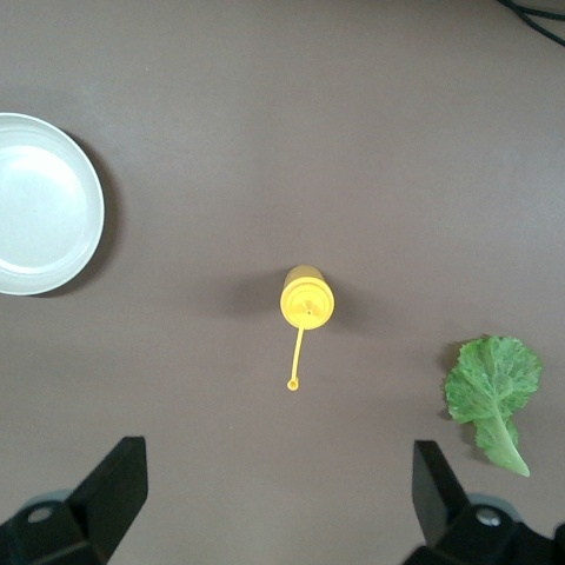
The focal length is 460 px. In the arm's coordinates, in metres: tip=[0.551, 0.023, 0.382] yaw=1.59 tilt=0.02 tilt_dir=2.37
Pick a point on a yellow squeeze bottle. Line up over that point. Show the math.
Yellow squeeze bottle: pixel (306, 303)
Where the gripper would land: (295, 325)
Offset right in the image ≈ 0.010 m
Offset up in the image ≈ 0.020 m
Image right, in the arm's axes = (cos(yaw), sin(yaw)) = (cos(1.59), sin(1.59)) = (-0.019, 1.000)
Image up, in the arm's axes = (-sin(yaw), cos(yaw)) = (-1.000, -0.019)
Move = offset right × image right + offset up × image up = 0.010 × (-0.019, 1.000) + 0.020 × (-1.000, -0.019) = (-0.020, 0.010) m
New position = tip + move = (0.551, 0.023) + (-0.020, 0.010) = (0.531, 0.033) m
Length of the move = √((-0.020)² + 0.010²) = 0.022 m
Lined up before moving (within 0.02 m)? 0.022 ≥ 0.02, so no
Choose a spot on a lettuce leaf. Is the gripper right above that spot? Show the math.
Lettuce leaf: pixel (492, 381)
Where the gripper would land: (295, 325)
Offset right in the image ≈ 0.234 m
Offset up in the image ≈ -0.099 m
Image right, in the arm's axes = (cos(yaw), sin(yaw)) = (cos(1.59), sin(1.59)) = (-0.019, 1.000)
Image up, in the arm's axes = (-sin(yaw), cos(yaw)) = (-1.000, -0.019)
Move = offset right × image right + offset up × image up = 0.234 × (-0.019, 1.000) + (-0.099) × (-1.000, -0.019) = (0.095, 0.236) m
New position = tip + move = (0.551, 0.023) + (0.095, 0.236) = (0.646, 0.259) m
Length of the move = √(0.095² + 0.236²) = 0.254 m
Lined up (within 0.02 m)? 0.254 ≥ 0.02, so no
